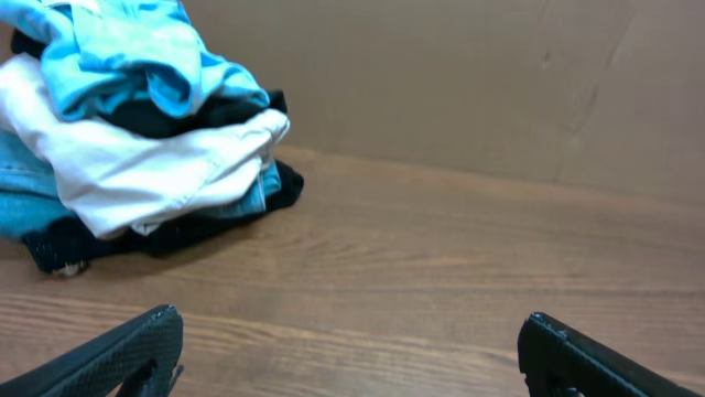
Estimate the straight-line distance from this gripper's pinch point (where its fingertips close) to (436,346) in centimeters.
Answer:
23.5

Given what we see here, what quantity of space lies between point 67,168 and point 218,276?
0.481ft

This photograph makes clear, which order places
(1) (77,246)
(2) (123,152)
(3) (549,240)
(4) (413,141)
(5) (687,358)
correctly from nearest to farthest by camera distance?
1. (2) (123,152)
2. (1) (77,246)
3. (5) (687,358)
4. (3) (549,240)
5. (4) (413,141)

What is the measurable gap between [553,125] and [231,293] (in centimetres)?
55.9

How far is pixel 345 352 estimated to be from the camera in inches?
11.17

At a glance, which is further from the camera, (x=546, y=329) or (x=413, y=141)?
(x=413, y=141)

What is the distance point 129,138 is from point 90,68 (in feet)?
0.203

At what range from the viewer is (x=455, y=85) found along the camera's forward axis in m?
0.563

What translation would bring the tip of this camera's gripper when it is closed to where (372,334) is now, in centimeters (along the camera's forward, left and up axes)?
(20.7, -1.7, -8.0)

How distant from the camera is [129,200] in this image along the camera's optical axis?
28.2 cm

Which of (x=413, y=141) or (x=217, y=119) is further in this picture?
(x=413, y=141)

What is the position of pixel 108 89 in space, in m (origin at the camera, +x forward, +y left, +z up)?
(0.287, 0.198, 0.088)

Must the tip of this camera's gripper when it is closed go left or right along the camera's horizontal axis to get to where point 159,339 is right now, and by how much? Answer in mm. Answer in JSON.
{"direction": "left", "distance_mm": 45}

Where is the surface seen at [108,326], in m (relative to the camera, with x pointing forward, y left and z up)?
(0.273, 0.189, -0.098)

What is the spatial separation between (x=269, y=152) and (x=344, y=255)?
141mm

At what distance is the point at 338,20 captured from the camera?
1.711ft

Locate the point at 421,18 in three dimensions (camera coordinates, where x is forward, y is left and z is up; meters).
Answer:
(0.519, -0.099, 0.264)

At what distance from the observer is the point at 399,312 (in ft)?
1.073

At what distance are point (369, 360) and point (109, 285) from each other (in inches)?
9.11

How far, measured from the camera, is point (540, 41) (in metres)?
0.533

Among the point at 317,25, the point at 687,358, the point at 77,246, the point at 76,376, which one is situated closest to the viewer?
the point at 76,376

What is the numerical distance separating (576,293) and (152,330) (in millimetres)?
423

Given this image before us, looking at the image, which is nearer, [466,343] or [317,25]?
[466,343]

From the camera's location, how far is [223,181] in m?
0.320

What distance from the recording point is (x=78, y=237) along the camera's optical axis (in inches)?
12.04

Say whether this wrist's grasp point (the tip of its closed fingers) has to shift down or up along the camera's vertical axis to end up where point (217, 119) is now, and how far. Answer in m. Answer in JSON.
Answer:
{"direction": "up", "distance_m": 0.106}

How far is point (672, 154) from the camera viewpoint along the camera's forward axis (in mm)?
614
